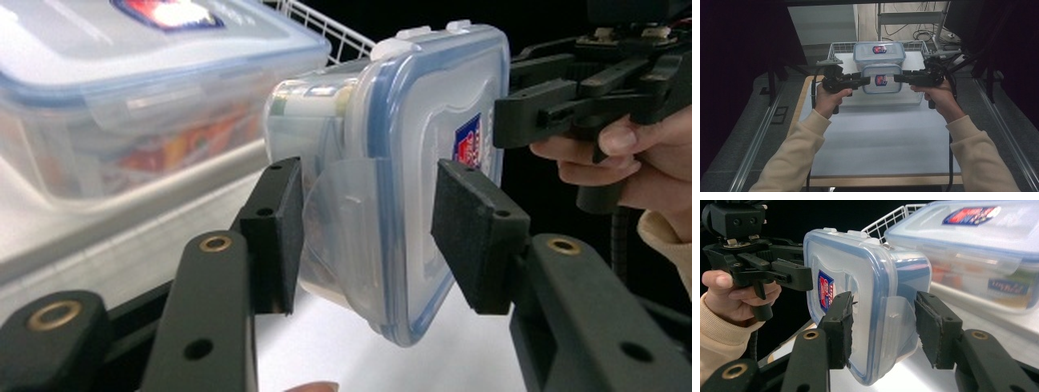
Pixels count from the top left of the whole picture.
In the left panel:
Query: does the spot at (342, 239) sit closer to the lens than the small container at (392, 163) does
Result: Nope.
Query: Is the spot at (585, 116) more than 0.26 m from where the picture was taken?
Result: Nope.
Query: What's the camera's distance to the spot at (211, 260) (metres)?
Result: 0.070 m.
Query: The spot at (335, 249) and the spot at (183, 48): which is further from the camera?
Result: The spot at (183, 48).
